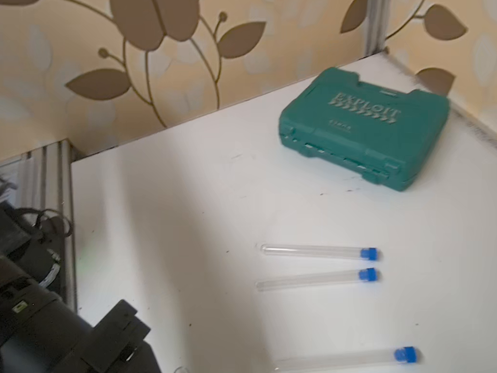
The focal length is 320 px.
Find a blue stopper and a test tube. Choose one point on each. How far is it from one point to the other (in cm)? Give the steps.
Blue stopper: at (406, 354), depth ≈ 37.0 cm
Test tube: at (367, 274), depth ≈ 43.2 cm
Offset in the image plane ≈ 8.2 cm
Depth offset = 43.2 − 37.0 = 6.2 cm
Total distance = √(offset in the image plane² + depth offset²) = √(8.2² + 6.2²) = 10.3 cm
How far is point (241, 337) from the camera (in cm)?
40.2
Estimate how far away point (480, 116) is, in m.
0.61
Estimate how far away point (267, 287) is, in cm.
43.9
